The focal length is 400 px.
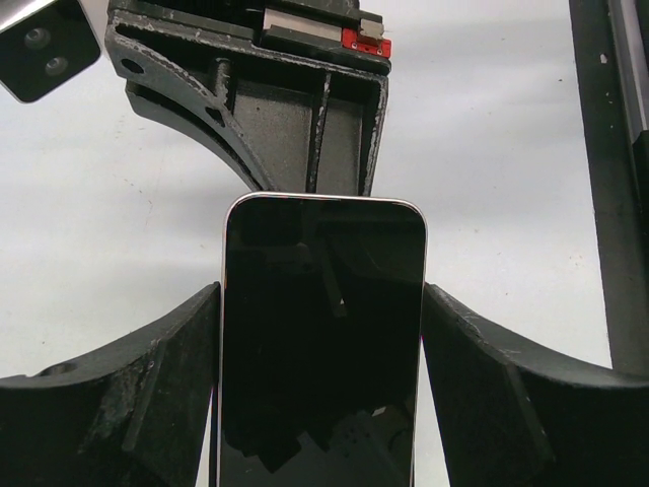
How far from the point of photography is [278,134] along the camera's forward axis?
0.516 ft

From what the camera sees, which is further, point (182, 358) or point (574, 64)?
point (574, 64)

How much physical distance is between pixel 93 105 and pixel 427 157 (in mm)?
392

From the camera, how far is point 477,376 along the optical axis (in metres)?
0.091

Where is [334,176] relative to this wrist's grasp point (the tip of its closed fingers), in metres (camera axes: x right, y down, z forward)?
(0.004, -0.046, 0.012)

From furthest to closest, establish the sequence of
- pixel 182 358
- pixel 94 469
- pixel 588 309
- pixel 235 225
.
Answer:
1. pixel 588 309
2. pixel 235 225
3. pixel 182 358
4. pixel 94 469

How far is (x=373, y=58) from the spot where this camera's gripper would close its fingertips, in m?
0.095

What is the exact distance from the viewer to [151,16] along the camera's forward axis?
5.44 inches

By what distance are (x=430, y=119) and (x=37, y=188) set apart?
421 mm

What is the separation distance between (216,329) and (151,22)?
10.9cm

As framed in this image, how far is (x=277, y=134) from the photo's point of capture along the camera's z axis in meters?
0.157

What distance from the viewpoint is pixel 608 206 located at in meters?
0.296

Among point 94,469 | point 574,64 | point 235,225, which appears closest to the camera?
point 94,469

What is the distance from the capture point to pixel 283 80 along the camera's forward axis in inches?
6.22

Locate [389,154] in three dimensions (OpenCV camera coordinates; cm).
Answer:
(5.5, -8.2, 35.2)

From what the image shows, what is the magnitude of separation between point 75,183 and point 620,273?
50.5 centimetres

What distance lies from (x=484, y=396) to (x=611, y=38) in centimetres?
40.8

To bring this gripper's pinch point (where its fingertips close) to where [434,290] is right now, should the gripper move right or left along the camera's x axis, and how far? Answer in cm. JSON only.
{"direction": "right", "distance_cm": 3.8}

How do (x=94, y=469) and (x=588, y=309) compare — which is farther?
(x=588, y=309)

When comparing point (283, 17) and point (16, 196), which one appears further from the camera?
point (16, 196)

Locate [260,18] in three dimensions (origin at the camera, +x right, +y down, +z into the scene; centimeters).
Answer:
(-2.6, -8.7, 15.0)

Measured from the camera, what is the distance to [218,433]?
0.133 meters

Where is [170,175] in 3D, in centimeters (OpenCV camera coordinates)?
(-15.8, -7.2, 39.6)

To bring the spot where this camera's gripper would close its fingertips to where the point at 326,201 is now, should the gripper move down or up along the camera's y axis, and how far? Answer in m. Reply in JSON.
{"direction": "up", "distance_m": 0.033}

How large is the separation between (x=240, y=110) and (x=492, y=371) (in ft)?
0.418

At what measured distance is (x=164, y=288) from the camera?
34.8 centimetres

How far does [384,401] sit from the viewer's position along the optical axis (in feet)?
0.459
